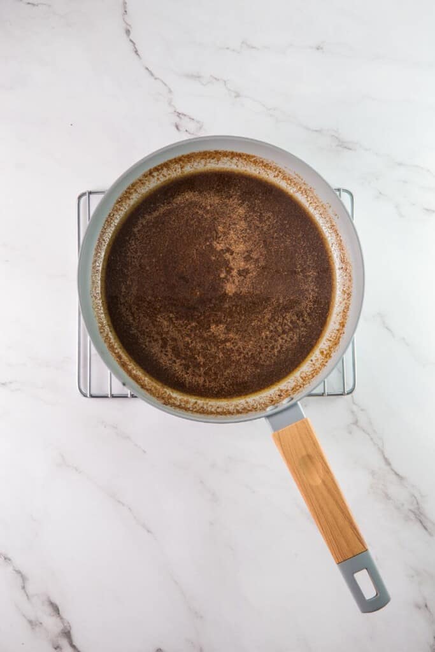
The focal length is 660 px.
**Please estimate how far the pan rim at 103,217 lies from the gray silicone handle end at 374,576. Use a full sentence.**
Between the pan rim at 103,217 and the gray silicone handle end at 374,576, the distance is 0.380 metres.

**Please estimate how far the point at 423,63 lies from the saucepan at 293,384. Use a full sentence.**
Between the point at 423,63 and the saucepan at 293,384, the distance is 0.356 metres.

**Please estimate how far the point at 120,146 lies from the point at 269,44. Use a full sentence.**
Between the point at 120,146 and the point at 269,44, the distance is 0.183 metres.

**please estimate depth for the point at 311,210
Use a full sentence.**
Measured from the camera, the point at 311,210 is 0.600 metres away.

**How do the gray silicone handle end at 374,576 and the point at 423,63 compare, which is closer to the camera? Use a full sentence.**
Of the gray silicone handle end at 374,576 and the point at 423,63, nearest the camera position is the gray silicone handle end at 374,576.

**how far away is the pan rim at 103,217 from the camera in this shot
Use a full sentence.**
Looking through the camera, the pan rim at 103,217 is about 0.578 metres away.

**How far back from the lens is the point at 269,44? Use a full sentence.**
The camera's distance to the point at 269,44 comes out to 0.667 metres.

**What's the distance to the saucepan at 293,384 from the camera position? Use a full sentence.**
The camera sees the saucepan at 293,384 at a depth of 0.598 metres.

